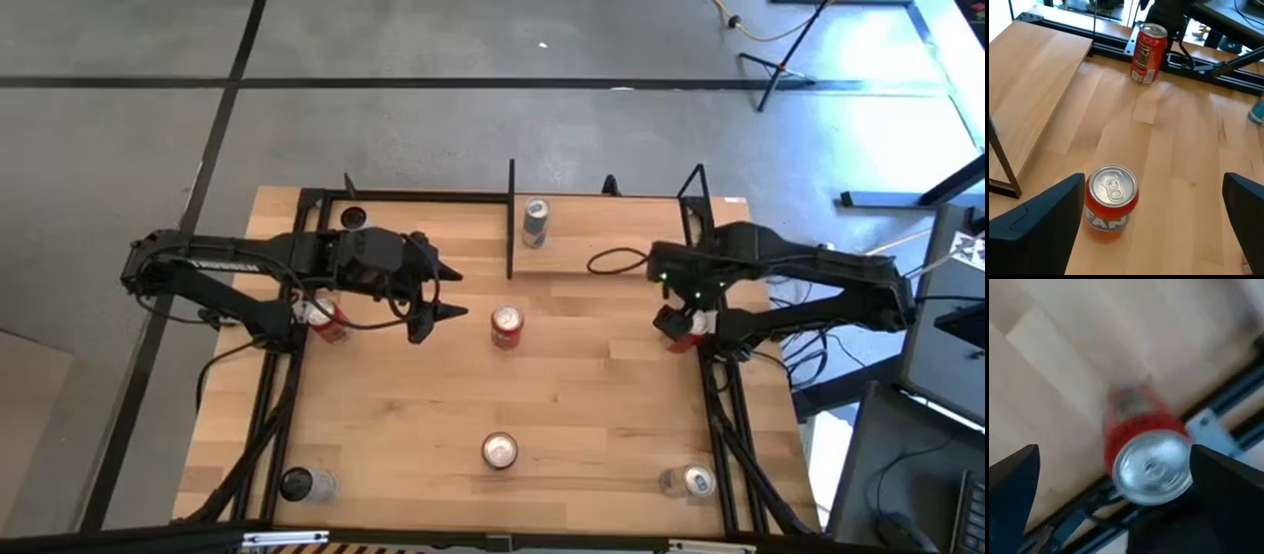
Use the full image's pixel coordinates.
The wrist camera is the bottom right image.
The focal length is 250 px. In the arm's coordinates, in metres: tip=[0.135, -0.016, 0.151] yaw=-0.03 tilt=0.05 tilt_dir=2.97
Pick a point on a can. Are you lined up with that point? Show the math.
Can: pixel (1148, 449)
Spot straight below the gripper: (1111, 380)
Gap right in the image: about 0.022 m
Gap up in the image: about -0.018 m
Image right, in the arm's axes = (cos(yaw), sin(yaw)) = (cos(-0.03), sin(-0.03)) = (1.000, -0.030)
Image up, in the arm's axes = (-sin(yaw), cos(yaw)) = (0.030, 1.000)
Move = gap right * image right + gap up * image up = 0.022 * (1.000, -0.030) + (-0.018) * (0.030, 1.000) = (0.021, -0.019) m
Goal = tip + move = (0.135, -0.016) + (0.021, -0.019) = (0.156, -0.035) m
Distance to move = sqrt(0.021^2 + (-0.019)^2) = 0.028 m
Lined up (within 0.02 m)? 0.028 >= 0.02, so no
